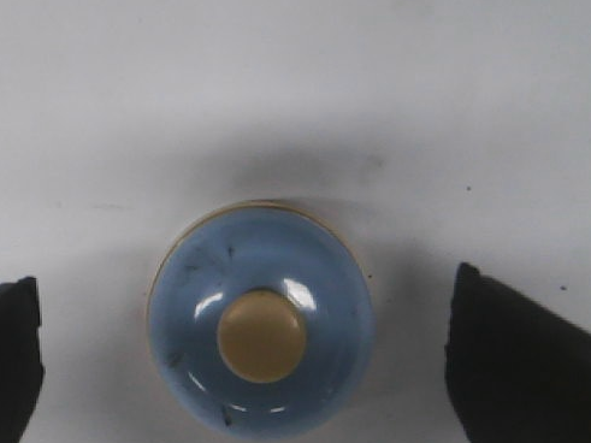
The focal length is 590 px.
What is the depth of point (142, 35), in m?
0.19
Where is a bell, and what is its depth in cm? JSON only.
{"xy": [263, 320], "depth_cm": 13.6}
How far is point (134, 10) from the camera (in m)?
0.19
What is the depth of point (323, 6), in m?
0.19
